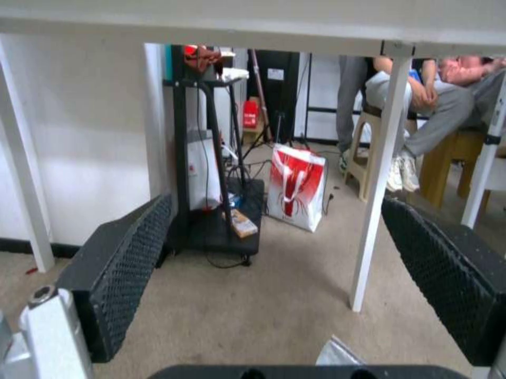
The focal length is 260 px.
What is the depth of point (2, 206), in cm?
104.8
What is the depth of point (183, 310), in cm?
91.1
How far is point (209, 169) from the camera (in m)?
1.192
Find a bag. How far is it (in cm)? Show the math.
Location: (298, 170)
Opposite edges: (269, 184), (324, 191)
Span in pixels = √((324 - 269)² + (191 - 184)²) = 55 px
Real span ≈ 29.5 cm
Distance = focal length · real span / span in pixels = 260 · 29.5 / 55 = 139.5 cm
